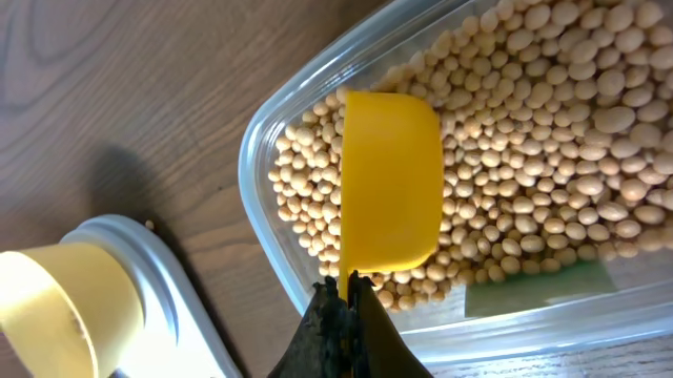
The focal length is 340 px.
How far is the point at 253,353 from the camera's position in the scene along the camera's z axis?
0.277 meters

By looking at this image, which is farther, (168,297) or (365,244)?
(168,297)

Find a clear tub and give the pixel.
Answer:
[252,167]

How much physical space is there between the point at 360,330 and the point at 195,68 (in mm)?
219

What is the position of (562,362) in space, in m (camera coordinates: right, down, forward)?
(0.121, 0.093, 0.178)

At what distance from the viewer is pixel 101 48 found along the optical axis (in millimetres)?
266

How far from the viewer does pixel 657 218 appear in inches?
4.14

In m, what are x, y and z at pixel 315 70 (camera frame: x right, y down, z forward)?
(-0.006, -0.041, 0.120)

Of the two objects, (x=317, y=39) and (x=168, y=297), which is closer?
(x=317, y=39)

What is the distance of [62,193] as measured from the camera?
0.341m

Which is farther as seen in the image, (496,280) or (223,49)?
(223,49)

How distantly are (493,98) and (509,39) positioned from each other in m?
0.019

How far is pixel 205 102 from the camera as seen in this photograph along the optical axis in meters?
0.234

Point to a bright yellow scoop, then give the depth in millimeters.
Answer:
(389,180), 104 millimeters

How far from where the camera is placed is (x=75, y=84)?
0.952 ft

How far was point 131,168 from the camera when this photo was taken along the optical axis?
0.285 meters

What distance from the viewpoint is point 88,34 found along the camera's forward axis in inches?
10.56

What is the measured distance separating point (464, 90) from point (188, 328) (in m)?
0.263

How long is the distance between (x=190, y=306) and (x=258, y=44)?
0.663ft
